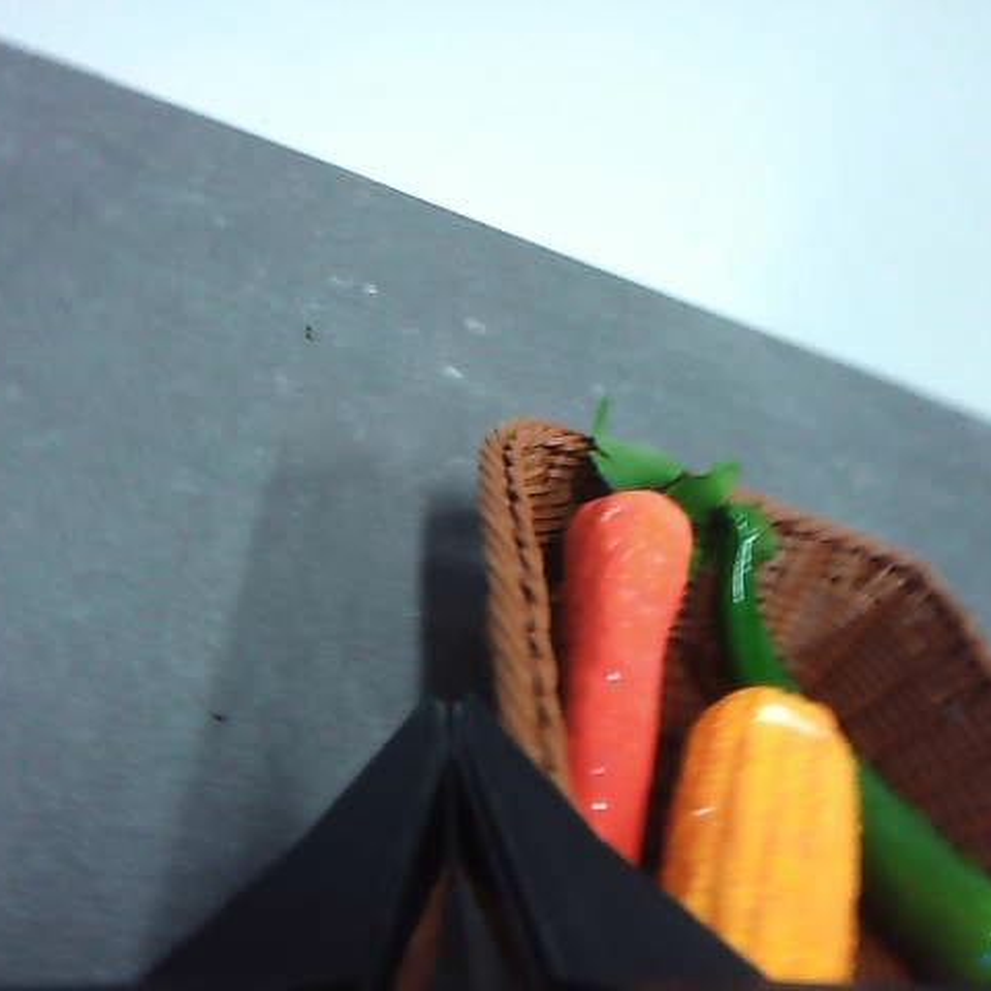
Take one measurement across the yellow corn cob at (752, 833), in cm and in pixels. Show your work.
Actual size ≈ 4.9 cm
Edge pixels: (668, 832), (860, 836)
Size in pixels = √((860 − 668)² + (836 − 832)²) = 192 px
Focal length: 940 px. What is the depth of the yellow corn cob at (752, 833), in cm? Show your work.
Distance = focal length × actual size / size in pixels = 940 × 4.9 / 192 = 24.0 cm
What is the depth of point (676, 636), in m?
0.355
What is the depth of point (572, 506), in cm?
33.8
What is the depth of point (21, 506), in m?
0.295
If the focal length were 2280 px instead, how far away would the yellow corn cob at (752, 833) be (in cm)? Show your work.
Distance = focal length × actual size / size in pixels = 2280 × 4.9 / 192 = 58.2 cm
